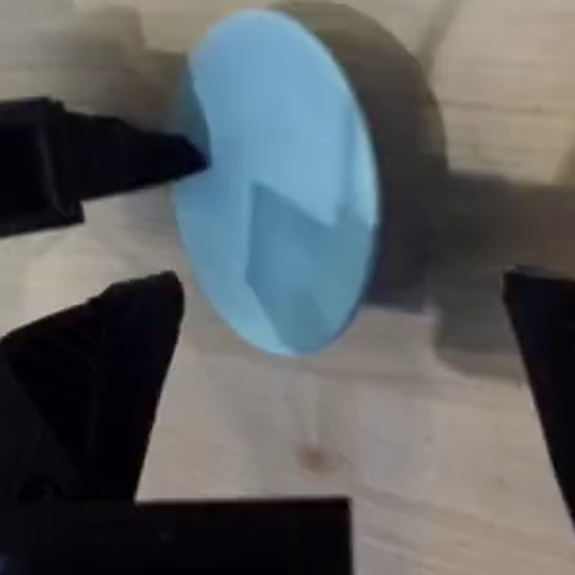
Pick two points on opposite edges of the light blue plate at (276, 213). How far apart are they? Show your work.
True span ≈ 11.5 cm
Opposite edges: (264, 13), (287, 353)
Span in the image = √((287 - 264)² + (353 - 13)²) = 341 px
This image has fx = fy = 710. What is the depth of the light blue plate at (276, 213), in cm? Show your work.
Distance from the camera = focal length × true span / span in the image = 710 × 11.5 / 341 = 23.9 cm
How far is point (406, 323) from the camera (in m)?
0.259
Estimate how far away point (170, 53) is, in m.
0.268
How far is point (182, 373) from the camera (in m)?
0.310
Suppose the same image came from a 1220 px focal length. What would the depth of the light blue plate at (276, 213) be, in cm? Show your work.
Distance from the camera = focal length × true span / span in the image = 1220 × 11.5 / 341 = 41.1 cm
